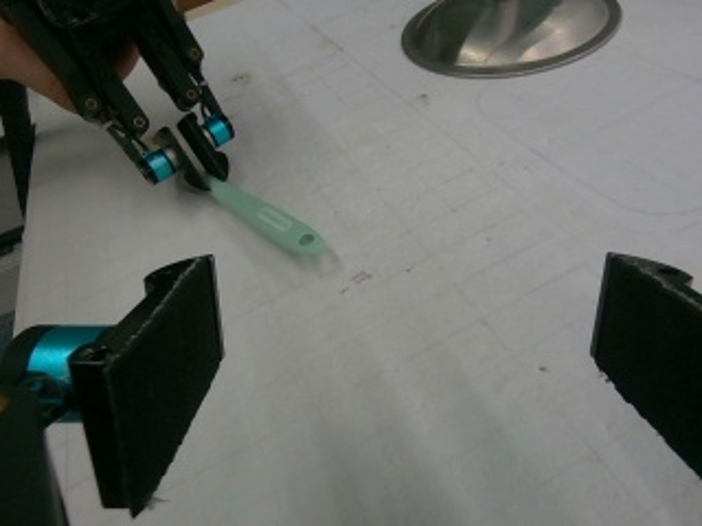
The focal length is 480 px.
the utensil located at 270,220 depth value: 24.0 cm
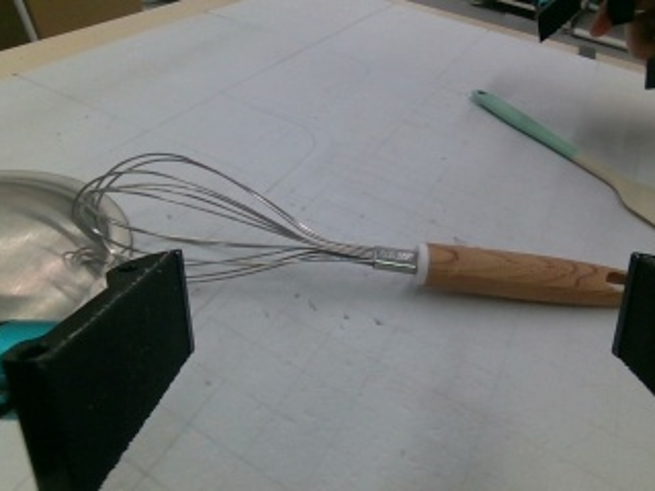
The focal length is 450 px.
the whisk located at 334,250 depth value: 21.6 cm
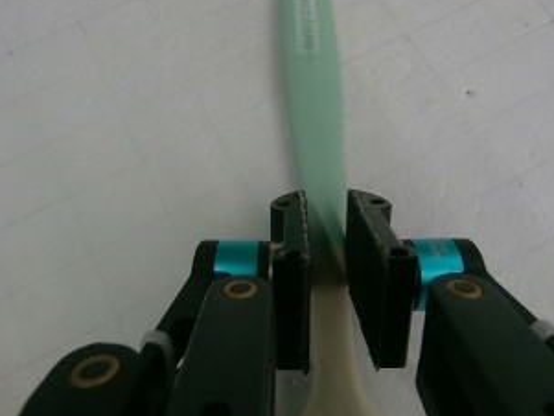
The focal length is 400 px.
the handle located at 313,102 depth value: 12.4 cm
